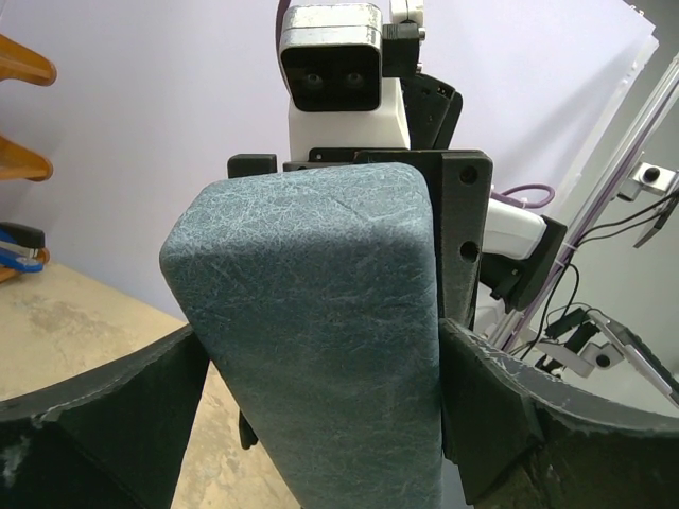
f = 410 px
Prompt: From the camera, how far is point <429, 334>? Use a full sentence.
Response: The depth of point <429, 334> is 10.4 centimeters.

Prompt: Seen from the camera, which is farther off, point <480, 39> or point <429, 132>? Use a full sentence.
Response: Seen from the camera, of point <480, 39> and point <429, 132> the further one is point <480, 39>.

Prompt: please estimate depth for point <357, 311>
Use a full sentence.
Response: Relative to the camera, point <357, 311> sits at a depth of 9.9 centimeters.

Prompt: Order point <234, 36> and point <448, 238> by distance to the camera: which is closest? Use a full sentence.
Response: Comparing point <234, 36> and point <448, 238>, the smaller distance from the camera belongs to point <448, 238>.

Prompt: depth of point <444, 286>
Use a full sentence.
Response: The camera is separated from point <444, 286> by 17.0 centimeters.

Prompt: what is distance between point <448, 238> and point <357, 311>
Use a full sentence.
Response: The real-world distance between point <448, 238> and point <357, 311> is approximately 8.8 centimeters.

